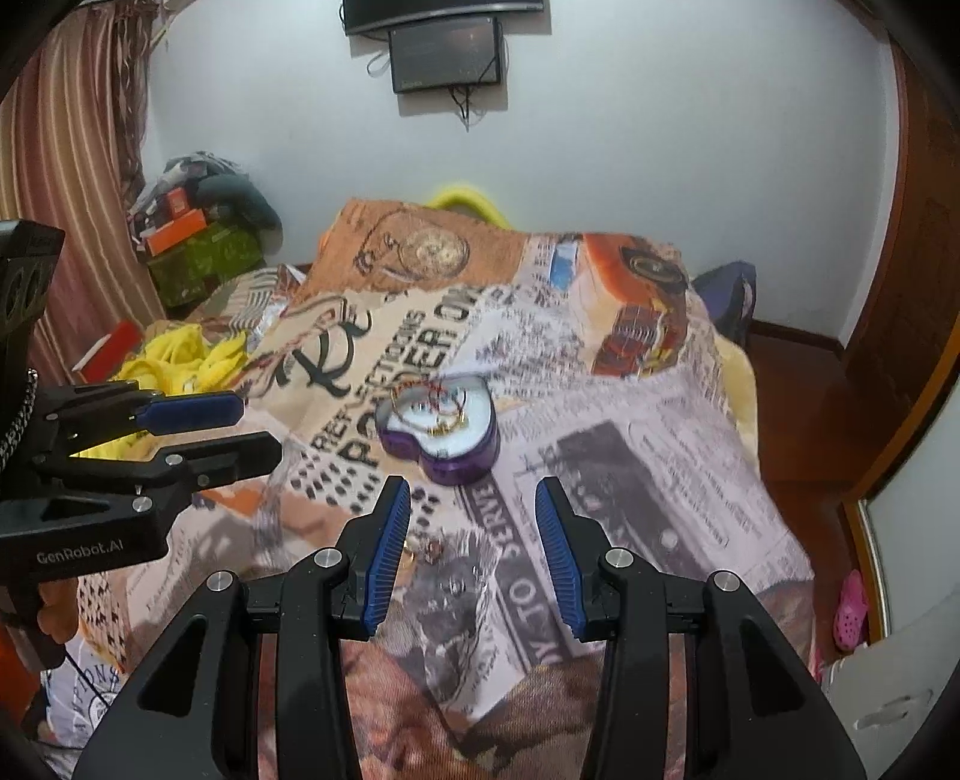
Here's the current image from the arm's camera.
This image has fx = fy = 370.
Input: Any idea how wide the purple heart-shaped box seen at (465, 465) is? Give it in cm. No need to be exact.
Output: approximately 10 centimetres
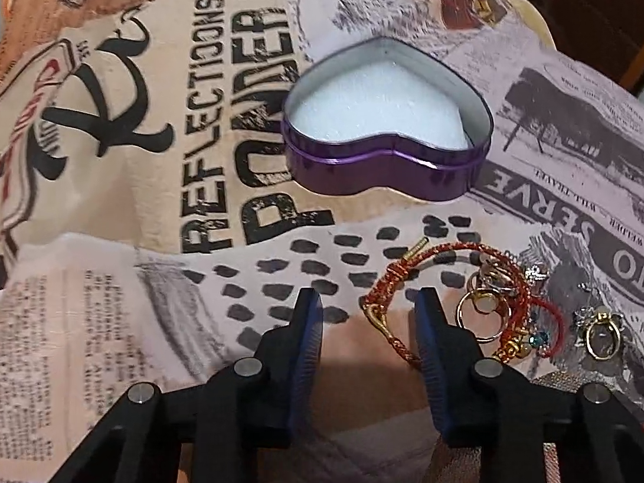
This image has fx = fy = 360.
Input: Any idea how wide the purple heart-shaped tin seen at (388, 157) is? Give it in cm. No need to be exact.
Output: approximately 10 centimetres
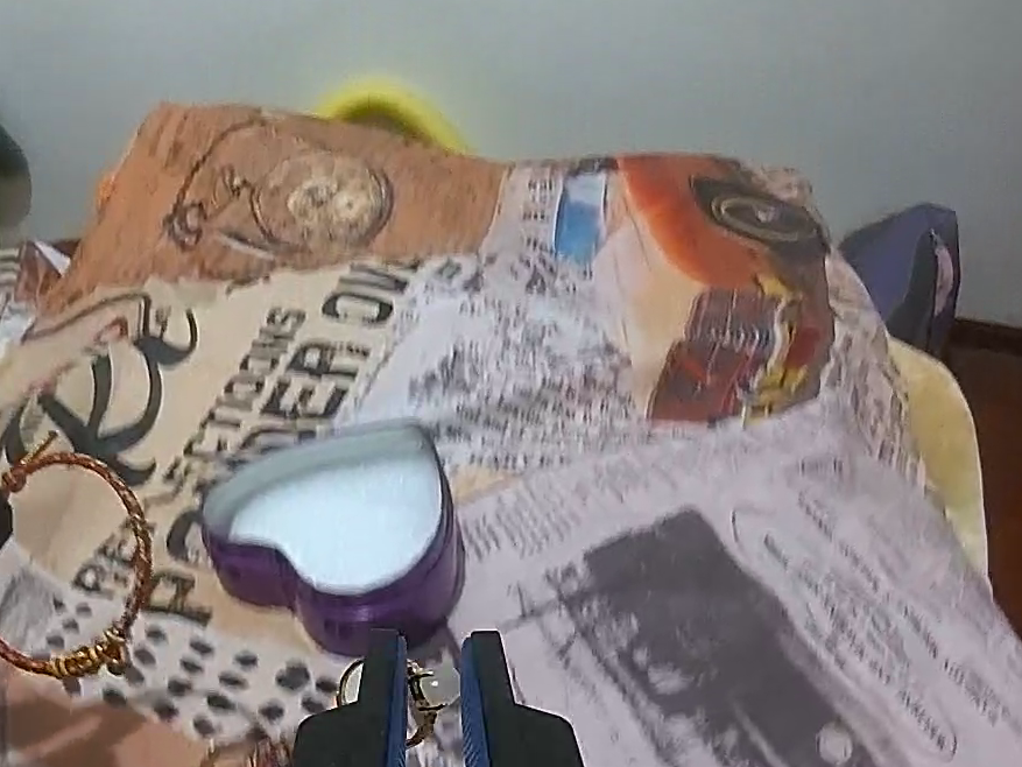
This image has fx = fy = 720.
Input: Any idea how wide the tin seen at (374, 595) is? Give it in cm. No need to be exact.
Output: approximately 10 centimetres
